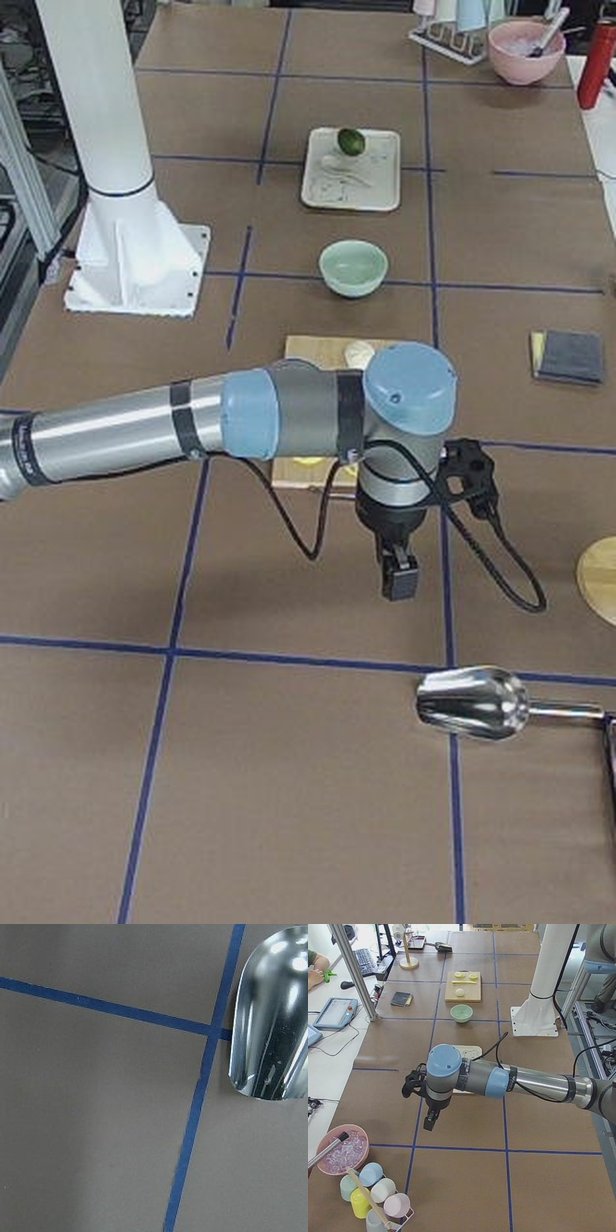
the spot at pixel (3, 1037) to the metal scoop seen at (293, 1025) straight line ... 9.9 inches.
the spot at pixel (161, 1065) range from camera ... 15.2 inches.
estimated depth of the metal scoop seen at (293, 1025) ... 14.3 inches.
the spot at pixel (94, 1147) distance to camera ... 15.2 inches.
